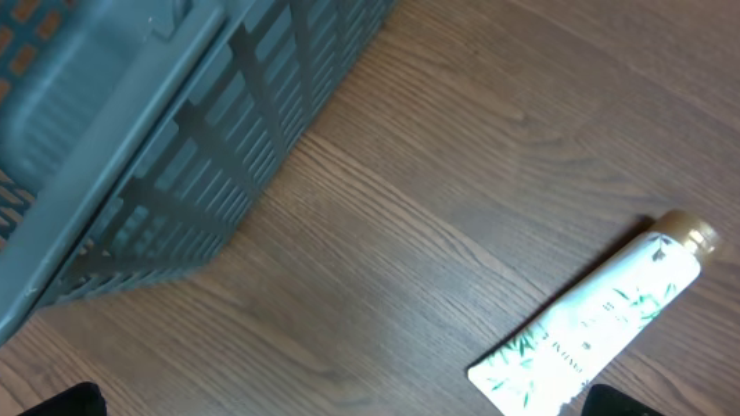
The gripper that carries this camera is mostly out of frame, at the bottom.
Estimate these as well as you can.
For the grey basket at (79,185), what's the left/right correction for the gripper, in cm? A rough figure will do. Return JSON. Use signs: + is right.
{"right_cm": -8}

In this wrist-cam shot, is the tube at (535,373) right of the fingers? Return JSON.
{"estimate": true}

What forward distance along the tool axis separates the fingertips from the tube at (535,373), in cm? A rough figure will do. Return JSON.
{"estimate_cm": 21}

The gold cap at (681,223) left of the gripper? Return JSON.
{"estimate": false}

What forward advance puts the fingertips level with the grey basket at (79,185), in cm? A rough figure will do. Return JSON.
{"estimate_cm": 6}

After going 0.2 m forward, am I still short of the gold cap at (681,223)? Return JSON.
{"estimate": true}

